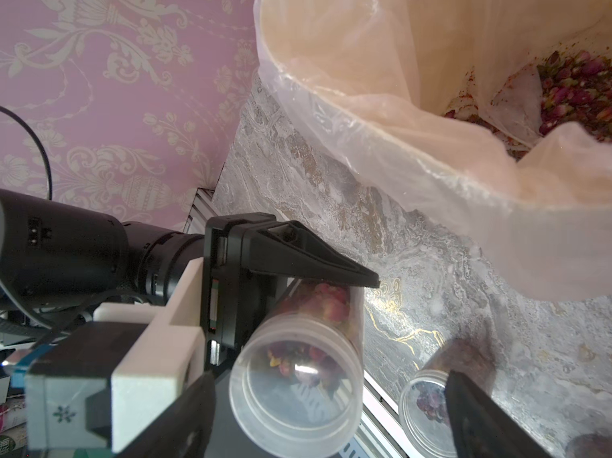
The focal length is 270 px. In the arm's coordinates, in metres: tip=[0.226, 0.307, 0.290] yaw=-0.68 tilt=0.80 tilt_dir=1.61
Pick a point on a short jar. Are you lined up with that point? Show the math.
Short jar: at (339, 317)
Spot straight below the gripper: (347, 378)
Error right in the picture: about -0.013 m
Error up in the picture: about 0.019 m
Picture right, in the arm's axes = (cos(yaw), sin(yaw)) = (cos(-0.68), sin(-0.68)) = (0.778, -0.629)
Picture up, in the arm's axes = (-sin(yaw), cos(yaw)) = (0.629, 0.778)
Move = error right * picture right + error up * picture up = -0.013 * (0.778, -0.629) + 0.019 * (0.629, 0.778) = (0.002, 0.023) m
New position = tip + move = (0.226, 0.307) + (0.002, 0.023) = (0.228, 0.330) m
Distance to move = sqrt(0.002^2 + 0.023^2) = 0.023 m
Lined up (within 0.02 m)? 0.023 >= 0.02, so no
